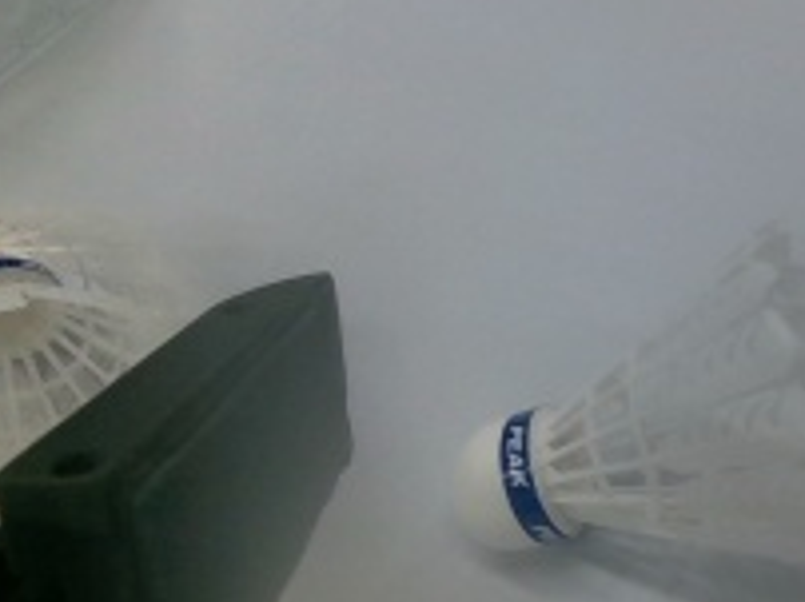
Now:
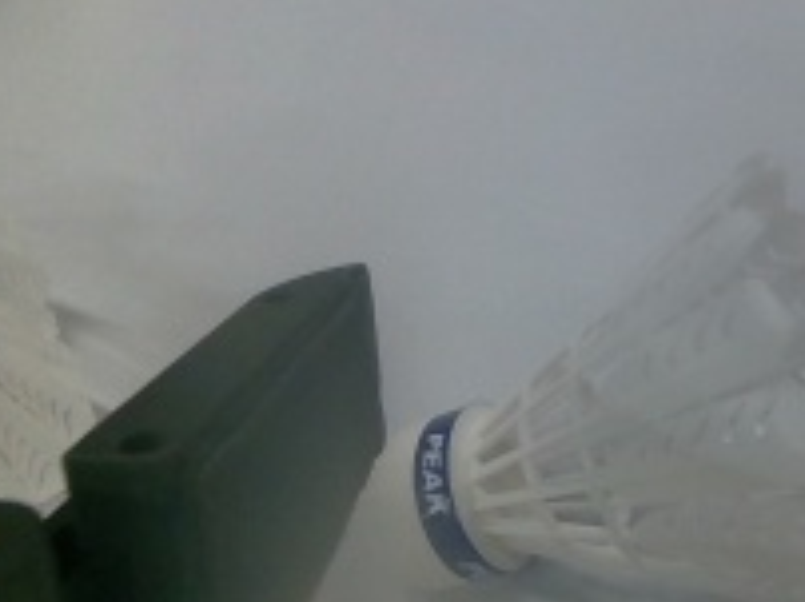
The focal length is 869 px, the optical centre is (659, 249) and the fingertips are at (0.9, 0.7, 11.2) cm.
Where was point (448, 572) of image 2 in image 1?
[521, 534]
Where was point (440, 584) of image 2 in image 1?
[510, 546]
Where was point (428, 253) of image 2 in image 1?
[493, 285]
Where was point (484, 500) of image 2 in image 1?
[555, 477]
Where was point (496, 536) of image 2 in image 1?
[561, 505]
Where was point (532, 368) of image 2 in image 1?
[594, 377]
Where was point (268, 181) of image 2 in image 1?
[355, 221]
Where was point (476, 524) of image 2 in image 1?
[547, 495]
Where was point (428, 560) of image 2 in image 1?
[505, 525]
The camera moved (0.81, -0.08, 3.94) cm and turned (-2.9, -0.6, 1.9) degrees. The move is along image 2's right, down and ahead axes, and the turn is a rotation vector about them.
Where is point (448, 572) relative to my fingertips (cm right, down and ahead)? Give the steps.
Same point in image 1: (521, 534)
Lens distortion: small
Without the rotation = (521, 534) rotated by (2.9, 0.6, -1.9) degrees = (541, 490)
Shift in x = 541 - 448 = 93 px
Pixels from centre = 541 - 659 = -118 px
Depth = (focal length * move right - pixels from centre * move ahead) / shift = (869 * 0.81 - (-118) * 3.94) / 93 = (703.89 - (-464.92)) / 93 = 1168.81 / 93 = 12.6 cm
Right of the camera = (x - centre x) * depth / focal length = (448 - 659) * 12.6 / 869 = -3.1 cm
Down from the camera = (y - centre y) * depth / focal length = (572 - 249) * 12.6 / 869 = 4.7 cm
From the fingertips = (right, down, depth) - fingertips = (-3.1, 4.7, 12.6) - (0.9, 0.7, 11.2) = (-4.0, 4.0, 1.4) cm
Between the fingers? no
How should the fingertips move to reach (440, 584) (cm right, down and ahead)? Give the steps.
Same point in image 1: (510, 546)
Lens distortion: small
Without the rotation = (510, 546) rotated by (2.9, 0.6, -1.9) degrees = (531, 502)
Shift in x = 531 - 440 = 91 px
Pixels from centre = 531 - 659 = -128 px
Depth = (focal length * move right - pixels from centre * move ahead) / shift = (869 * 0.81 - (-128) * 3.94) / 91 = (703.89 - (-504.32)) / 91 = 1208.21 / 91 = 13.3 cm
Right of the camera = (x - centre x) * depth / focal length = (440 - 659) * 13.3 / 869 = -3.4 cm
Down from the camera = (y - centre y) * depth / focal length = (584 - 249) * 13.3 / 869 = 5.1 cm
From the fingertips = (right, down, depth) - fingertips = (-3.4, 5.1, 13.3) - (0.9, 0.7, 11.2) = (-4.3, 4.4, 2.1) cm
Between the fingers? no
